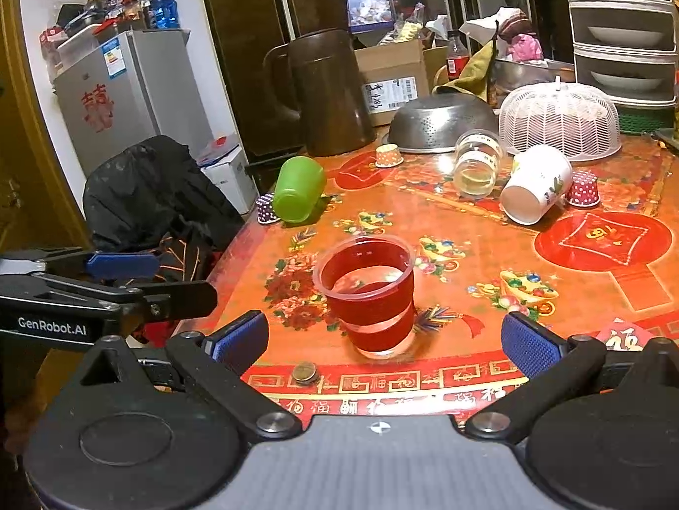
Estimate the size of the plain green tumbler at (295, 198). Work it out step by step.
True size ≈ 9.8 cm
Edges: (289, 222), (308, 157)
Size in the image = sqrt((308 - 289)^2 + (222 - 157)^2) = 68 px
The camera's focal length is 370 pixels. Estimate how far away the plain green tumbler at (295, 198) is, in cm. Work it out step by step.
Depth = focal length * true size / size in the image = 370 * 9.8 / 68 = 53.3 cm
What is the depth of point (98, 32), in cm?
102.1
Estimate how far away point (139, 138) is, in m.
1.252
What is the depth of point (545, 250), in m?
0.355
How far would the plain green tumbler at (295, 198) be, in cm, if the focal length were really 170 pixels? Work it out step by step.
Depth = focal length * true size / size in the image = 170 * 9.8 / 68 = 24.5 cm
